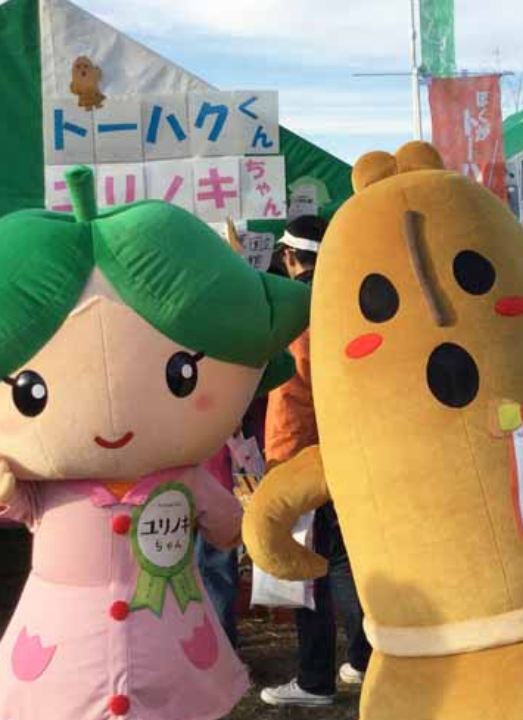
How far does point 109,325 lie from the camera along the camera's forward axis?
2923mm

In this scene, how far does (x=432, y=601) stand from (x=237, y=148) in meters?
4.05

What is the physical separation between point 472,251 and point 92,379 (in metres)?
0.94

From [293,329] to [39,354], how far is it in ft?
2.20

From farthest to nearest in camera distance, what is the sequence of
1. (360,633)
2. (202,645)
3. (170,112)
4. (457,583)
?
(170,112) → (360,633) → (202,645) → (457,583)

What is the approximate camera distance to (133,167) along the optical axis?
6.22 m

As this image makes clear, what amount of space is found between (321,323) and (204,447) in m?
0.56

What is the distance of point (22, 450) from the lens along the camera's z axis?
2.97m

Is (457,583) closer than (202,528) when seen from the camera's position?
Yes

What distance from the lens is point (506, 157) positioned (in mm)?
8013

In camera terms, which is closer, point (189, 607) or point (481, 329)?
point (481, 329)

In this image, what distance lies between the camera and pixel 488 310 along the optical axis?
8.56ft

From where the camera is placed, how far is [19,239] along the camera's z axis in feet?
9.77

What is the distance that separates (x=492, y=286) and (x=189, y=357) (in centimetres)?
80

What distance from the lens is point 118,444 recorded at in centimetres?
295

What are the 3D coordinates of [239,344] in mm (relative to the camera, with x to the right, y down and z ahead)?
(-54, -38, 3043)

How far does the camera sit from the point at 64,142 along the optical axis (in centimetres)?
649

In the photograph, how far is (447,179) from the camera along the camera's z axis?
2728 mm

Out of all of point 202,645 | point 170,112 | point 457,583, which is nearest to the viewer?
point 457,583

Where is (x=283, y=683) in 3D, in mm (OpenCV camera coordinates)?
(87, 1268, 4740)

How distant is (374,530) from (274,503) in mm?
286

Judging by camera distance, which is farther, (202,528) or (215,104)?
(215,104)

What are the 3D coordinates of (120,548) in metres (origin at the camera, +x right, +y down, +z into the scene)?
(-0.35, 0.46, 3.00)
